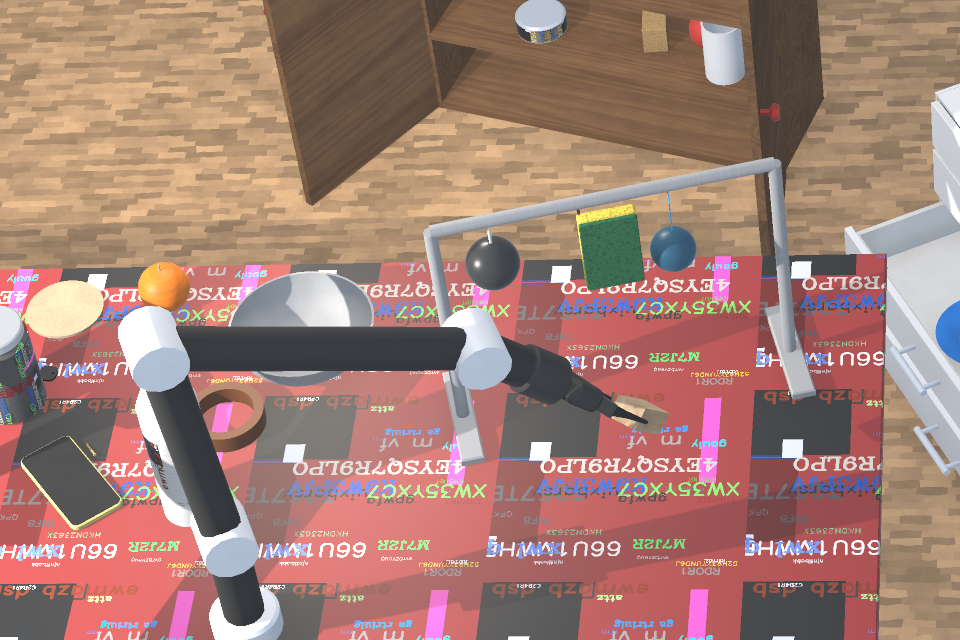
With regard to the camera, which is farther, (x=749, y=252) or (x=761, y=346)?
(x=749, y=252)

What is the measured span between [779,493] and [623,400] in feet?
0.848

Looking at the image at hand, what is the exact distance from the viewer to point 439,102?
5.875 m

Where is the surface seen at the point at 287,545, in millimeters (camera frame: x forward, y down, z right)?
(4250, 278, -237)

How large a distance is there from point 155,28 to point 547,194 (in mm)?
868

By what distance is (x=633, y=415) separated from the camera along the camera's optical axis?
4.059 meters

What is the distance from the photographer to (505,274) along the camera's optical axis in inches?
163.64

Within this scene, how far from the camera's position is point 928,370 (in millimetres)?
5001

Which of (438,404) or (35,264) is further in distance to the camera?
(35,264)

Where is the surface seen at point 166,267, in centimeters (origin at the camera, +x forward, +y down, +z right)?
(453.9, -6.9, -41.2)

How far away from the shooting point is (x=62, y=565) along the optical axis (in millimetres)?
4272

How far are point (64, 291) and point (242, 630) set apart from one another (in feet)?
2.298

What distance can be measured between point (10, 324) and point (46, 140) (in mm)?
1602

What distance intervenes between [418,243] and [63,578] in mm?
1522

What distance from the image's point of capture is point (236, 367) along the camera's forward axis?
3.840 meters

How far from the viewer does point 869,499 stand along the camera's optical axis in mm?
4187

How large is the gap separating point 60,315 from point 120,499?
1.181ft

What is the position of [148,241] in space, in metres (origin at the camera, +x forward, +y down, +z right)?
(5.736, -0.130, -0.551)

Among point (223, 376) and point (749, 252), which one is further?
point (749, 252)

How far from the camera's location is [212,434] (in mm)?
4366

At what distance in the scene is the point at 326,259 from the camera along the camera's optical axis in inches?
222.53
